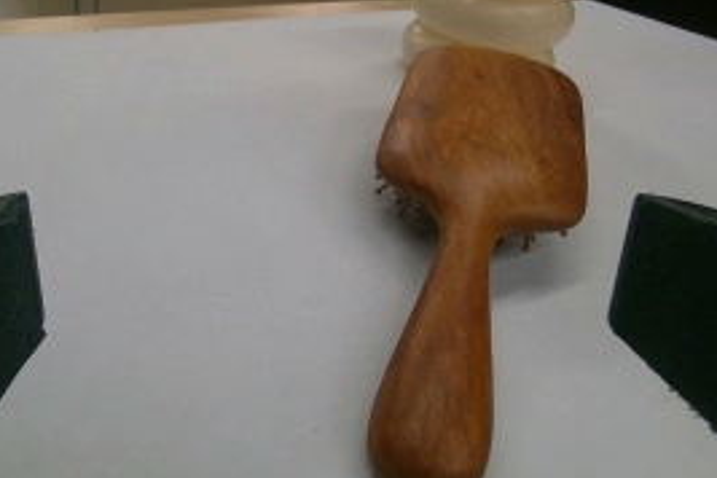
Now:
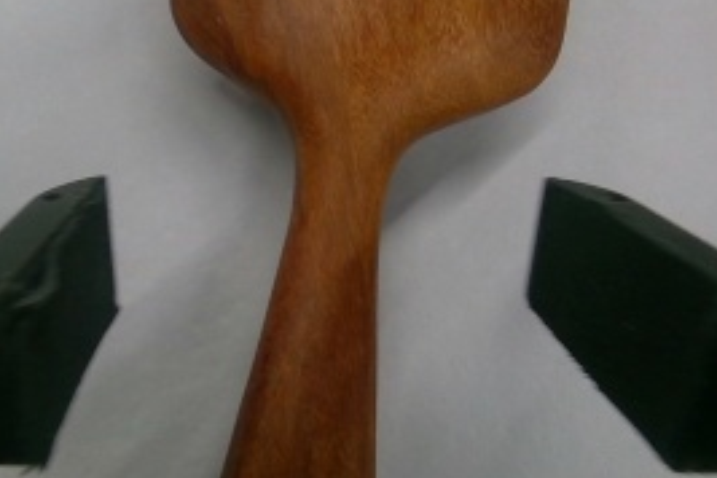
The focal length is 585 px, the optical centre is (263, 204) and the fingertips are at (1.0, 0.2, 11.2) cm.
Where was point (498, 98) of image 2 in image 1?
[554, 221]
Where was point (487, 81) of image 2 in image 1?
[548, 206]
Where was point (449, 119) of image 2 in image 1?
[525, 222]
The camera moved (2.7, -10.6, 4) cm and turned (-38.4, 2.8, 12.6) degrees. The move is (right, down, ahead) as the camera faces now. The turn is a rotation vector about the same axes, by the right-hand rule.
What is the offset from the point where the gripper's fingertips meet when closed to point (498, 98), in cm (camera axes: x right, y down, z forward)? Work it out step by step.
Same point in image 1: (554, 221)
Lens distortion: small
Corrected for the turn = (554, 221) rotated by (38.4, -2.8, -12.6) degrees = (541, -313)
Shift in y = -313 - 98 = -411 px
Pixels from centre = -313 - 204 = -517 px
Depth = (focal length * move down - pixels from centre * move ahead) / shift = (585 * (-10.6) - (-517) * 4) / (-411) = (-6201 - (-2068)) / (-411) = -4133 / (-411) = 10.1 cm
Right of the camera = (x - centre x) * depth / focal length = (498 - 263) * 10.1 / 585 = 4.1 cm
Down from the camera = (y - centre y) * depth / focal length = (98 - 204) * 10.1 / 585 = -1.8 cm
Offset = (right, down, depth) - fingertips = (4.1, -1.8, 10.1) - (1.0, 0.2, 11.2) = (3.1, -2.0, -1.1) cm
Between the fingers? no
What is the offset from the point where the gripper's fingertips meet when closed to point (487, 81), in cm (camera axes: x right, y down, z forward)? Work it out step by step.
Same point in image 1: (548, 206)
Lens distortion: small
Corrected for the turn = (548, 206) rotated by (38.4, -2.8, -12.6) degrees = (536, -336)
Shift in y = -336 - 81 = -417 px
Pixels from centre = -336 - 204 = -540 px
Depth = (focal length * move down - pixels from centre * move ahead) / shift = (585 * (-10.6) - (-540) * 4) / (-417) = (-6201 - (-2160)) / (-417) = -4041 / (-417) = 9.7 cm
Right of the camera = (x - centre x) * depth / focal length = (487 - 263) * 9.7 / 585 = 3.7 cm
Down from the camera = (y - centre y) * depth / focal length = (81 - 204) * 9.7 / 585 = -2.0 cm
Offset = (right, down, depth) - fingertips = (3.7, -2.0, 9.7) - (1.0, 0.2, 11.2) = (2.7, -2.2, -1.5) cm
Between the fingers? no
